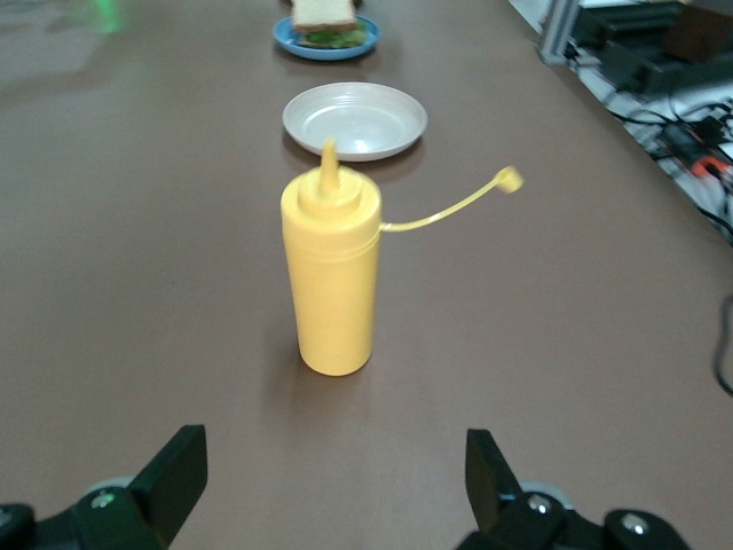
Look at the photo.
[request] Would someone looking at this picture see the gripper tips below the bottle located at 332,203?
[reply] yes
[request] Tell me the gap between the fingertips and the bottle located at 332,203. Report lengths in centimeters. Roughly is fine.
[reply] 14 centimeters
